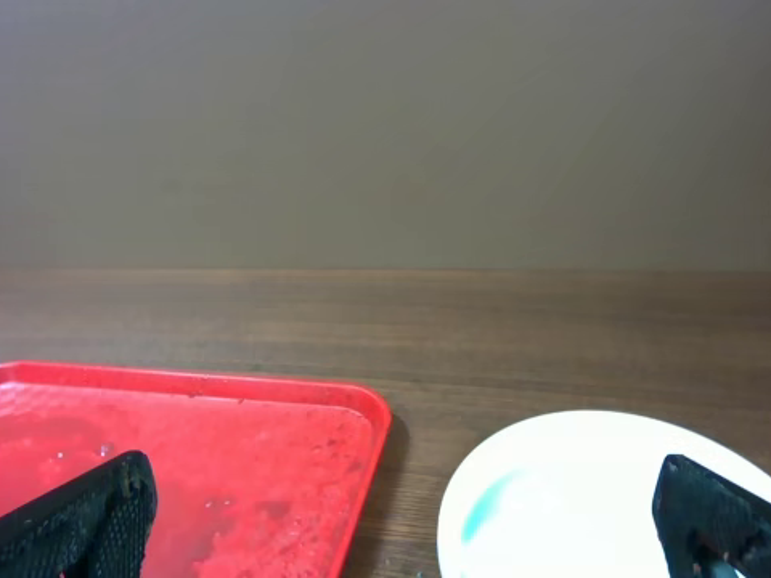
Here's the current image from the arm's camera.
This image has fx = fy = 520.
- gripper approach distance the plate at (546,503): 15.3 centimetres
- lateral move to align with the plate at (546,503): right 8.2 centimetres
